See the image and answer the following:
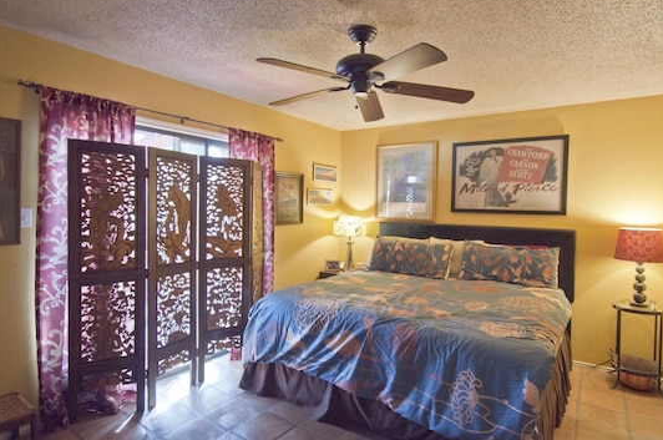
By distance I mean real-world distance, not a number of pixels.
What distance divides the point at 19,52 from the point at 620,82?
14.3 ft

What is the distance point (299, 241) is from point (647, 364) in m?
3.46

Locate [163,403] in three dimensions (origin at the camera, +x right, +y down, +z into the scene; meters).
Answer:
(-1.22, 1.34, 2.76)

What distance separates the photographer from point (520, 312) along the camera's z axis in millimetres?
2484

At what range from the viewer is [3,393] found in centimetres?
235

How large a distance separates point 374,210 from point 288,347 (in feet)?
8.73

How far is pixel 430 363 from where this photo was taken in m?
2.05

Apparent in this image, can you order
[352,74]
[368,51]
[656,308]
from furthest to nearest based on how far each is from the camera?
1. [656,308]
2. [368,51]
3. [352,74]

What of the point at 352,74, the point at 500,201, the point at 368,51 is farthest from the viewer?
the point at 500,201

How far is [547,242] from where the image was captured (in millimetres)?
3673

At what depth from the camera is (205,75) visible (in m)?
3.09

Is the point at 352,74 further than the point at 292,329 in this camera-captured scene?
No

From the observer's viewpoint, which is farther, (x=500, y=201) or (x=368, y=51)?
(x=500, y=201)

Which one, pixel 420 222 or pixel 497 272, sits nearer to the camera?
pixel 497 272

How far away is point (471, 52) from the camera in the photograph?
2.51 meters

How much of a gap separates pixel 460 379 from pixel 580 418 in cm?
140

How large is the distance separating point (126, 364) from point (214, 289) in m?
0.81

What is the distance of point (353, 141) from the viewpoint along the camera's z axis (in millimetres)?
5083

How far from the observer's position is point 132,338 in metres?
2.69

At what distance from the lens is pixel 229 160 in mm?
3189

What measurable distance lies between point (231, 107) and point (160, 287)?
6.02 ft

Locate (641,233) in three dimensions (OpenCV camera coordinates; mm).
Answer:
(2506, 111, 2983)

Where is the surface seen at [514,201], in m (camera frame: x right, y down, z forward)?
(1.94, -0.20, 3.92)
